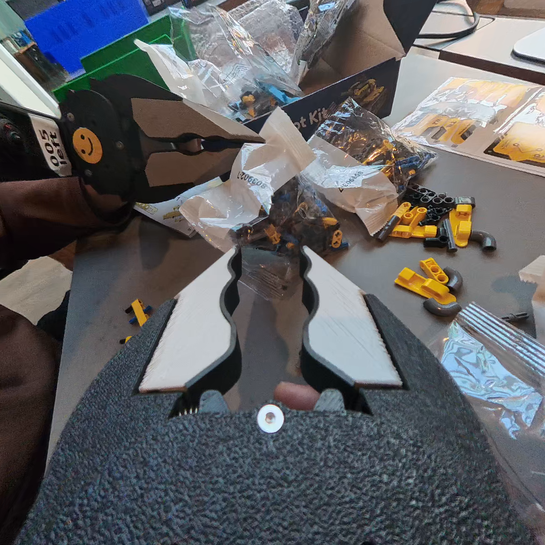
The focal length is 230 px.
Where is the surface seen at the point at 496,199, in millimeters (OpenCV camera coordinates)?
(189, -62, 193)

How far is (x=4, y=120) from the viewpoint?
5.11 inches

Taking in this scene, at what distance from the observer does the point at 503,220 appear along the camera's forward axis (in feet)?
0.60

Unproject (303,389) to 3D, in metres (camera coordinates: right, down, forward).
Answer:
(0.022, 0.082, 0.160)

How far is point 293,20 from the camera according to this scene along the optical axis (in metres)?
0.40

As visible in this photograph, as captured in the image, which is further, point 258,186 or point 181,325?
point 258,186

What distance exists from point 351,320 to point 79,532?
80mm

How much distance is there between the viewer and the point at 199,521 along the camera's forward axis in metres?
0.04

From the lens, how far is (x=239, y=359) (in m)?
0.08

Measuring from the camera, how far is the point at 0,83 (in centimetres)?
307.7

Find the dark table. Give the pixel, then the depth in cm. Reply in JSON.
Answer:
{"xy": [486, 206], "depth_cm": 19.2}

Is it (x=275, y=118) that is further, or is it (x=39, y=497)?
(x=275, y=118)

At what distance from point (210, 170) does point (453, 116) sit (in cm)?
27.8

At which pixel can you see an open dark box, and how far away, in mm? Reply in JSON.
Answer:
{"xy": [362, 85], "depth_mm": 247}

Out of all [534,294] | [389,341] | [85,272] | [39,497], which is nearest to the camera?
[39,497]

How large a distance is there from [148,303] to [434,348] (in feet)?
0.81

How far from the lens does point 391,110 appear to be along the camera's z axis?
0.959 feet

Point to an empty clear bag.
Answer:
(486, 368)

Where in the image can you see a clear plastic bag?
(283, 206)

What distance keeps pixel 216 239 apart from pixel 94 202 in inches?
9.53

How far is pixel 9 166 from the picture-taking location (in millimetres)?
133
